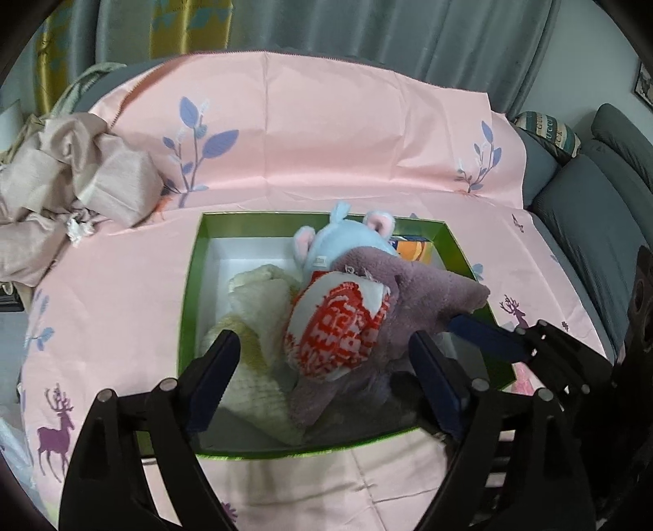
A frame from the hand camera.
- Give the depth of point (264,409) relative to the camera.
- approximately 159 millimeters
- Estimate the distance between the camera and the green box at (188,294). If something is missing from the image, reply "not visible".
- approximately 164 millimeters
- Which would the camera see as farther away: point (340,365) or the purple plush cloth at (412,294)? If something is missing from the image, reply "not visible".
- the purple plush cloth at (412,294)
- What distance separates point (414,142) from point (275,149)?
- approximately 262 millimeters
